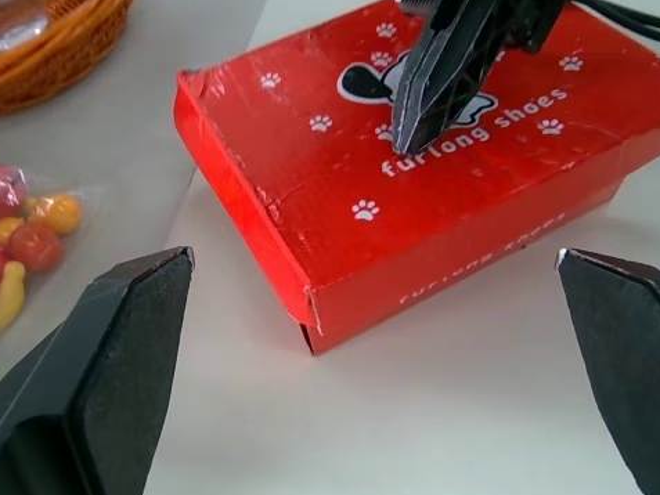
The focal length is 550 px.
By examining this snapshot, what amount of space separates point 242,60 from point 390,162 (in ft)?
0.340

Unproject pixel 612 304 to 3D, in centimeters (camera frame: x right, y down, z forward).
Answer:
(4.5, 0.9, 8.6)

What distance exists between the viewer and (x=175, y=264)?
0.096m

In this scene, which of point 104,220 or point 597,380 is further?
point 104,220

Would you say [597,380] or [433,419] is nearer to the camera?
[597,380]

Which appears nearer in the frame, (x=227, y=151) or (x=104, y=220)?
(x=227, y=151)

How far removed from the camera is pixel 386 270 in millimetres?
206

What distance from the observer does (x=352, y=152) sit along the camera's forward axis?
0.754 feet

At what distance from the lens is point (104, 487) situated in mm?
65

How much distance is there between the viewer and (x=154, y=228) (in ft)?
1.080

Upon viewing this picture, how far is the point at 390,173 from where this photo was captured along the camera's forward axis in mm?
221

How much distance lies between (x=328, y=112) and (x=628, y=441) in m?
0.193

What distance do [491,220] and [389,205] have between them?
0.136 ft

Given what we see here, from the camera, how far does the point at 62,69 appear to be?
0.394 metres

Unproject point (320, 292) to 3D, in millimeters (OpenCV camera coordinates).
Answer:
(-3, 16, 195)

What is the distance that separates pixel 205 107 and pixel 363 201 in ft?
0.309

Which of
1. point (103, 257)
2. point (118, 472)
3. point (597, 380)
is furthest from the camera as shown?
point (103, 257)

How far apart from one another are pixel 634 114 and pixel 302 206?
146 mm

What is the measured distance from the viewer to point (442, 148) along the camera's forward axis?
0.742 ft

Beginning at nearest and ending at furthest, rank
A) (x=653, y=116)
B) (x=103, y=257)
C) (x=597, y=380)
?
(x=597, y=380), (x=653, y=116), (x=103, y=257)

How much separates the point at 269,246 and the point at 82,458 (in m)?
0.160

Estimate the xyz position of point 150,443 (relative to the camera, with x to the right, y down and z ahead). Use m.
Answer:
(-0.026, 0.028, 0.079)

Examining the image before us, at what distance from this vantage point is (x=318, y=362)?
0.263m
